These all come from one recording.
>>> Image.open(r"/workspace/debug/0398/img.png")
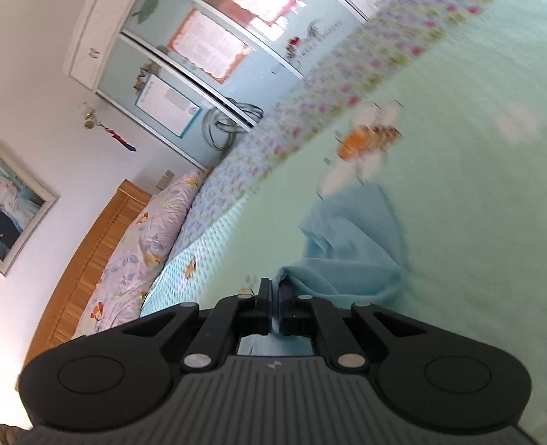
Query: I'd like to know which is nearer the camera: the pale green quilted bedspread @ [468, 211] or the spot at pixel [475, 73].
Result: the pale green quilted bedspread @ [468, 211]
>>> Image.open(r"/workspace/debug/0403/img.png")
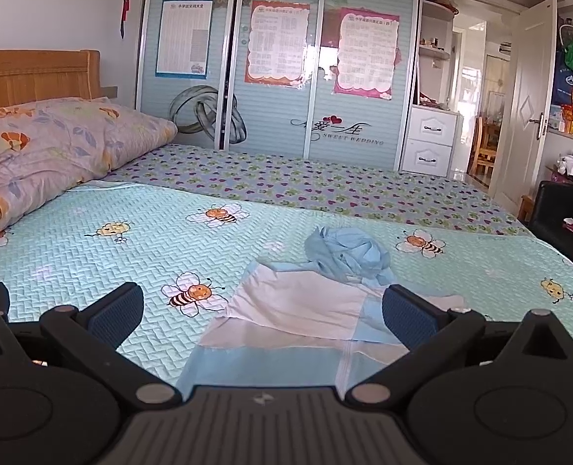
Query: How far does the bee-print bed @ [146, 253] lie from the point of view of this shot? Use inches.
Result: roughly 31.4 inches
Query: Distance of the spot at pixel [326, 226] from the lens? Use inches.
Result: roughly 41.1 inches
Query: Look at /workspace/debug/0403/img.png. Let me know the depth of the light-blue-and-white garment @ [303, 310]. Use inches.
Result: roughly 26.0 inches
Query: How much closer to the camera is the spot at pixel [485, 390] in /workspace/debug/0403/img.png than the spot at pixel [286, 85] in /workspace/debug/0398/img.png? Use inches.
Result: 73.8 inches
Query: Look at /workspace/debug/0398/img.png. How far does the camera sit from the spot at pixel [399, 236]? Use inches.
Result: roughly 8.3 inches
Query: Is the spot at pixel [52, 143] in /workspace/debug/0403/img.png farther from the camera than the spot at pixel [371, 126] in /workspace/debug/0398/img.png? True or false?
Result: true
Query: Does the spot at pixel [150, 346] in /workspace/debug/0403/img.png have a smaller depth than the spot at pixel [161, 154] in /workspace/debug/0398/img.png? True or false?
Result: true
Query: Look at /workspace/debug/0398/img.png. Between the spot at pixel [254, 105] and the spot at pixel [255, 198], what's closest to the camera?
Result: the spot at pixel [255, 198]
